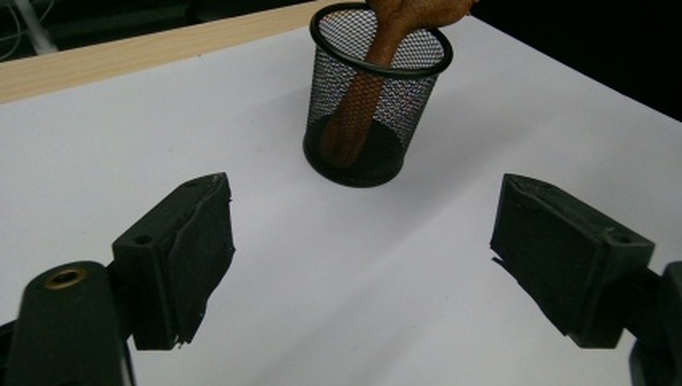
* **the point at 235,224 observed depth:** 22.7 centimeters
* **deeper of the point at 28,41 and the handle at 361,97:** the point at 28,41
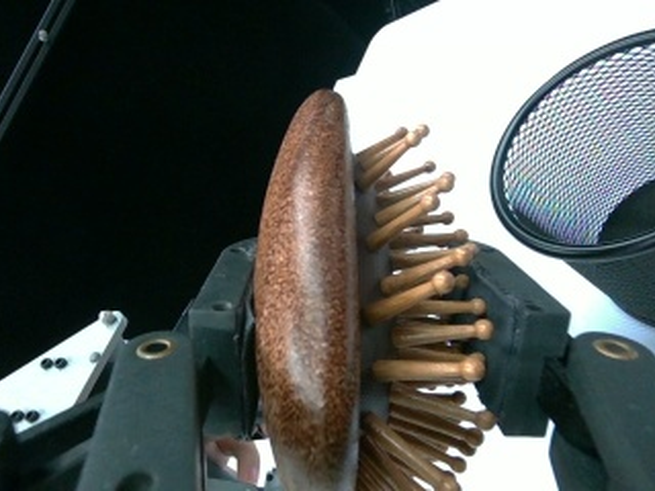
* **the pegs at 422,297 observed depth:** 8.2 centimeters
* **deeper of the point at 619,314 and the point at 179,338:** the point at 619,314
